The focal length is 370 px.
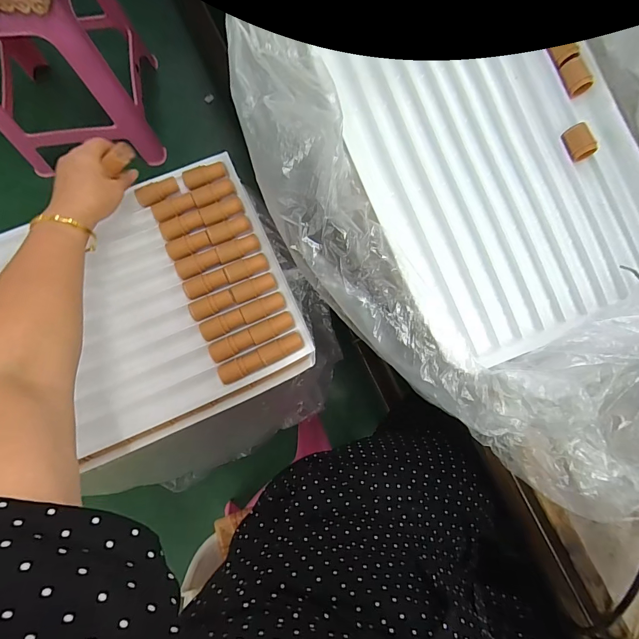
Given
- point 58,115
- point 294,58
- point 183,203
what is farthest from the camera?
point 58,115

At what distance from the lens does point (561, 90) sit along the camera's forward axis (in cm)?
43.7

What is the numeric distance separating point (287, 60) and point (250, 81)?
0.05m

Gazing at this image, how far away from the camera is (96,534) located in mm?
180

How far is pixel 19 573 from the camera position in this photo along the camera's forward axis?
0.482 feet

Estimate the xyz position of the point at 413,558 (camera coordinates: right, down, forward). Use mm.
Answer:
(89, 227, 353)

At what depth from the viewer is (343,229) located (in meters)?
0.31

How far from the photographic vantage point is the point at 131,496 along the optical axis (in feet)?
3.03

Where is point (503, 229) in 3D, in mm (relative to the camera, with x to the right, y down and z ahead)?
(193, -94, 390)

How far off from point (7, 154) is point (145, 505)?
1047 millimetres

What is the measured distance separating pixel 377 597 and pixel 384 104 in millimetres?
459

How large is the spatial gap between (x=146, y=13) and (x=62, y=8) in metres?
0.69

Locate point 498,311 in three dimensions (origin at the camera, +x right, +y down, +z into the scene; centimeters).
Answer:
(17.8, -0.8, 36.9)

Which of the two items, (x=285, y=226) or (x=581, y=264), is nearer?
(x=285, y=226)

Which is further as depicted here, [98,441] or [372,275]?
[98,441]

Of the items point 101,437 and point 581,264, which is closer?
point 581,264

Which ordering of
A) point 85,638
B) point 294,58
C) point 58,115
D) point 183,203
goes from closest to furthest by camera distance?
point 85,638, point 294,58, point 183,203, point 58,115

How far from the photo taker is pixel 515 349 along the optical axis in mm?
353

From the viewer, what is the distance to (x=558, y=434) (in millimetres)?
331

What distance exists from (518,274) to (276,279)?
29.4 centimetres

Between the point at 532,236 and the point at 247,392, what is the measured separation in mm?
392

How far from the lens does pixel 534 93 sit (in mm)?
438

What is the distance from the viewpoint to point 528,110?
1.428 feet
